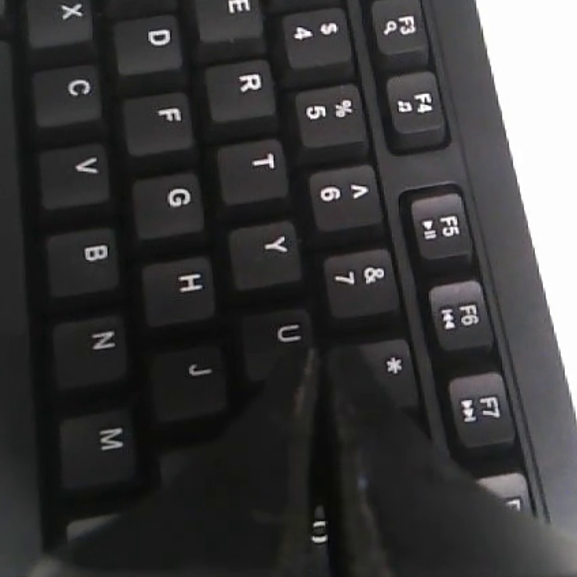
Seen from the gripper's frame, the fingertips reach the keyboard at column 150, row 149 by moving four centimetres to the left, four centimetres up and four centimetres forward.
